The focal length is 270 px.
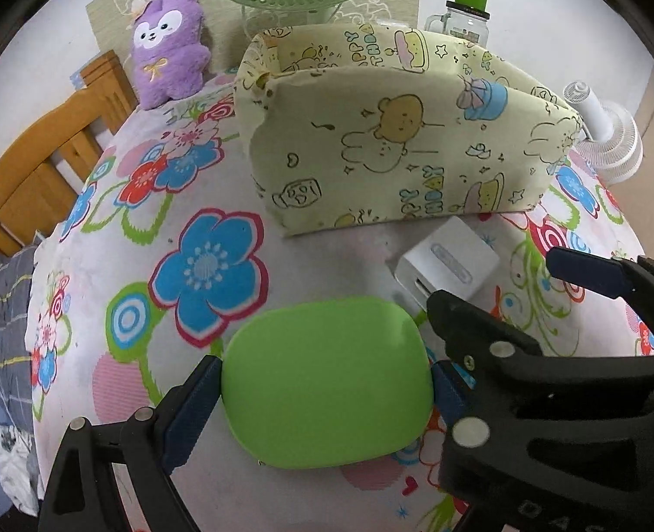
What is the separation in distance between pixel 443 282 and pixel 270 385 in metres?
0.090

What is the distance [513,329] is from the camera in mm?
62

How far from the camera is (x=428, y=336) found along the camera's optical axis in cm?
12.9

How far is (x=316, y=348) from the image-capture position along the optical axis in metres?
0.106

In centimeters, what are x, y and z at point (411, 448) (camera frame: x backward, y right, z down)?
(-10.2, 4.1, 8.7)

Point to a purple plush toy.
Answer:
[168,46]

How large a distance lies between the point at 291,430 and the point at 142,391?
99mm

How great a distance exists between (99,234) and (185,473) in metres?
0.215

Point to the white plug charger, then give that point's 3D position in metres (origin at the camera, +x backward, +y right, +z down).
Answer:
(447, 259), at (-0.124, 0.060, -0.004)

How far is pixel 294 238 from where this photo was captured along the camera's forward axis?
0.162 meters

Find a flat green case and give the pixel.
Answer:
(326, 380)

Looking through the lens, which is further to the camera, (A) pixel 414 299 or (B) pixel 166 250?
(B) pixel 166 250

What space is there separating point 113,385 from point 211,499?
0.095 meters

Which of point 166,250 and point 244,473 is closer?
point 244,473

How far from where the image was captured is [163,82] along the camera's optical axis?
0.907 ft

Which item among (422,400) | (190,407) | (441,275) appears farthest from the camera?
(441,275)

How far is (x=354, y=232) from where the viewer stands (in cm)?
16.2

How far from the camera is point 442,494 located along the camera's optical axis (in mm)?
86

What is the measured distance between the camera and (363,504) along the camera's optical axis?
0.289ft

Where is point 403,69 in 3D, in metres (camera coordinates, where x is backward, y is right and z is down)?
(-0.076, 0.028, -0.073)

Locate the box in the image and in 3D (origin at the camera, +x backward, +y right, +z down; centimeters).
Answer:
(387, 154), at (-11.0, 2.7, -5.0)
